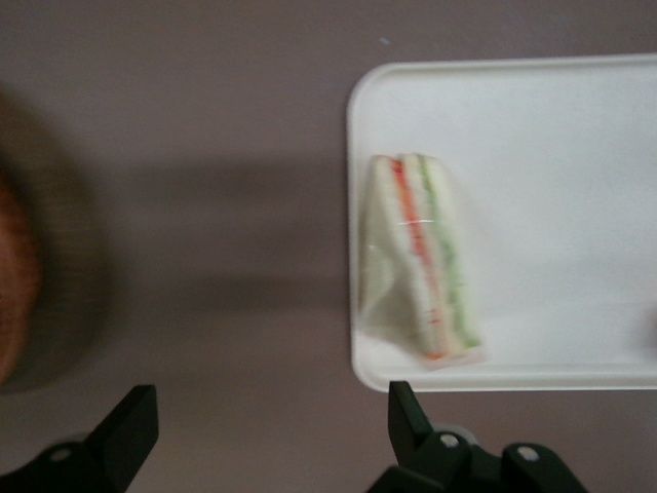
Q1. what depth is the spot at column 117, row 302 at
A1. 350 mm

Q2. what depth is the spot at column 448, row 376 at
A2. 358 mm

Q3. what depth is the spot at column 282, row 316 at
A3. 349 mm

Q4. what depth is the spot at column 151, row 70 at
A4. 293 mm

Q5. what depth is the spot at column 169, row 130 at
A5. 305 mm

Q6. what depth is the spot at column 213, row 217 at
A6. 324 mm

